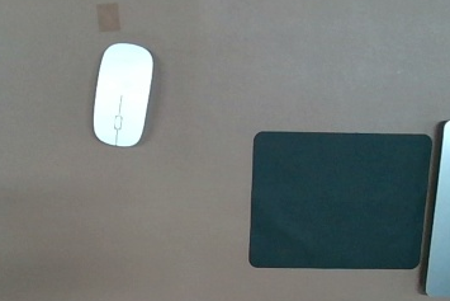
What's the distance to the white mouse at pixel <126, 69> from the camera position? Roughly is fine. I'd say 54 cm.
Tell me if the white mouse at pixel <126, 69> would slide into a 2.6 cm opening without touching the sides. no
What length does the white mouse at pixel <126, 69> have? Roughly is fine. 11 cm end to end.
